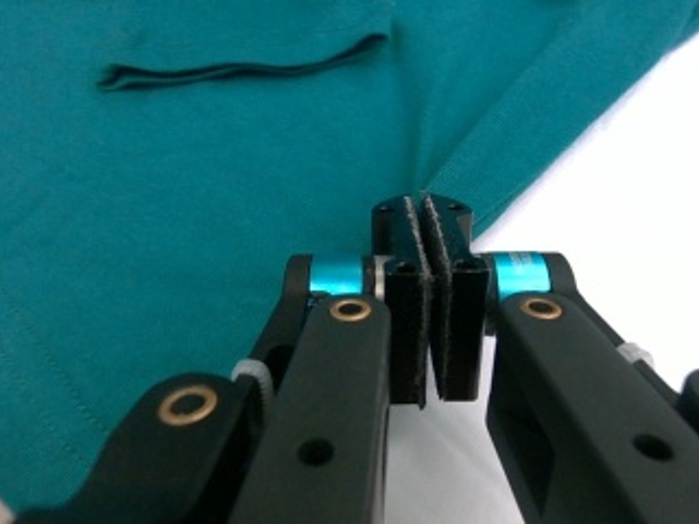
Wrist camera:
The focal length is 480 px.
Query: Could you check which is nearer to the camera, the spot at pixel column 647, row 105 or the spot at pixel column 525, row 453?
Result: The spot at pixel column 525, row 453
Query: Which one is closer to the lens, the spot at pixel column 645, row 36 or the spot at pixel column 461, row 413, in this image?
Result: The spot at pixel column 461, row 413
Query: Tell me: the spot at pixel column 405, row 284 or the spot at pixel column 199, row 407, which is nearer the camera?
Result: The spot at pixel column 199, row 407
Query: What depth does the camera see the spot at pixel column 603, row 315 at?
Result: 4.3in
